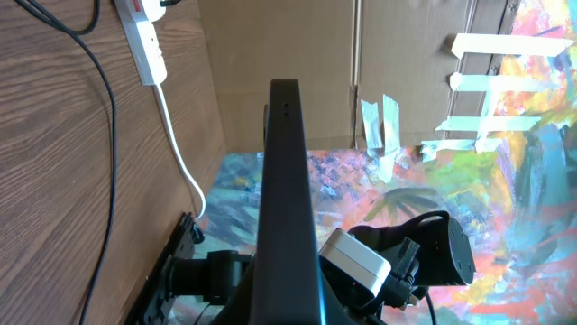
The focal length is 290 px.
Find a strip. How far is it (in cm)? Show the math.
Pixel: (470, 82)
Edge pixels: (449, 81), (556, 87)
Size in the image = sqrt((556 - 449)^2 + (87 - 81)^2) = 107 px
True size: about 34.4 cm
Depth = focal length * true size / size in the image = 290 * 34.4 / 107 = 93.2 cm
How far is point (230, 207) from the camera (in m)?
1.157
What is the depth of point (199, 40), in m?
0.795
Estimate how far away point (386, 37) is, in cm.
82.9
